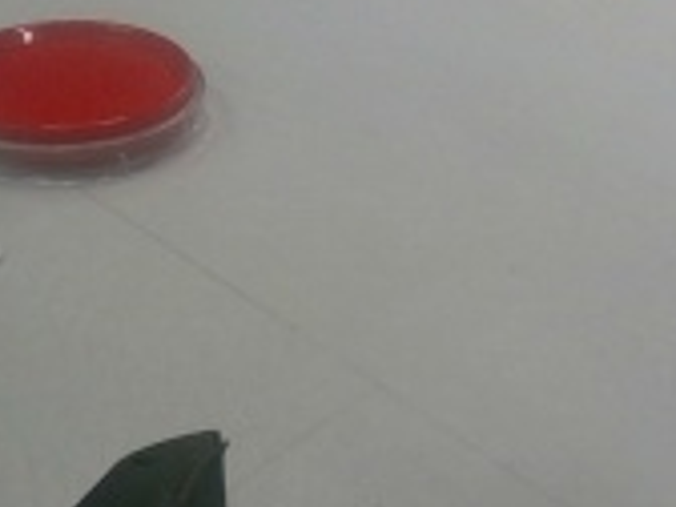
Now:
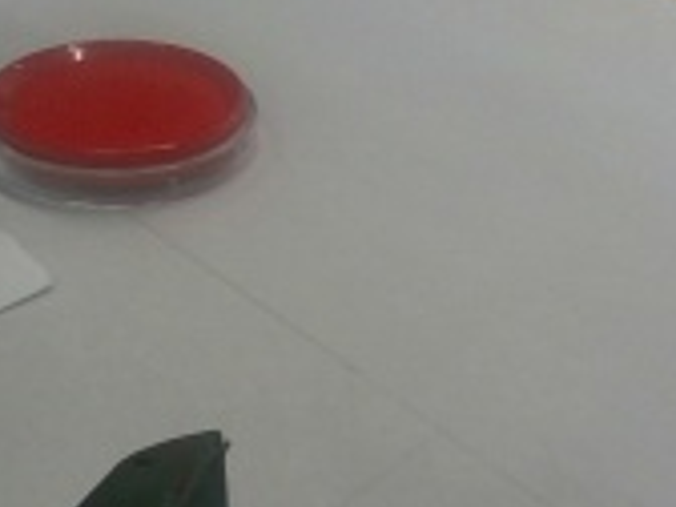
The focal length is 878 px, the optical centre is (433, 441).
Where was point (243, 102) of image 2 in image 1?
[191, 78]
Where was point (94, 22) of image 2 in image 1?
[44, 4]
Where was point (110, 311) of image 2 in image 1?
[58, 280]
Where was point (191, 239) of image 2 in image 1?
[139, 211]
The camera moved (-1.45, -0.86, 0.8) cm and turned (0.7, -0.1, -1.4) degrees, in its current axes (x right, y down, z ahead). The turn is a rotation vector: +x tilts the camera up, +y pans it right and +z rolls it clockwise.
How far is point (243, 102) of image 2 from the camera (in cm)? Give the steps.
Match in image 1: (191, 78)
Lens distortion: small
Corrected for the turn = (191, 78) rotated by (-0.7, 0.1, 1.4) degrees = (203, 85)
Shift in x = 203 − 243 = -40 px
Pixels from centre = 203 − 433 = -230 px
Depth = (focal length × move right − pixels from centre × move ahead) / shift = (878 × (-1.45) − (-230) × 0.8) / (-40) = (-1273.1 − (-184)) / (-40) = -1089.1 / (-40) = 27.2 cm
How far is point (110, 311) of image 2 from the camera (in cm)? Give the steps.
Match in image 1: (58, 280)
Lens distortion: small
Corrected for the turn = (58, 280) rotated by (-0.7, 0.1, 1.4) degrees = (65, 282)
Shift in x = 65 − 110 = -45 px
Pixels from centre = 65 − 433 = -368 px
Depth = (focal length × move right − pixels from centre × move ahead) / shift = (878 × (-1.45) − (-368) × 0.8) / (-45) = (-1273.1 − (-294.4)) / (-45) = -978.7 / (-45) = 21.7 cm
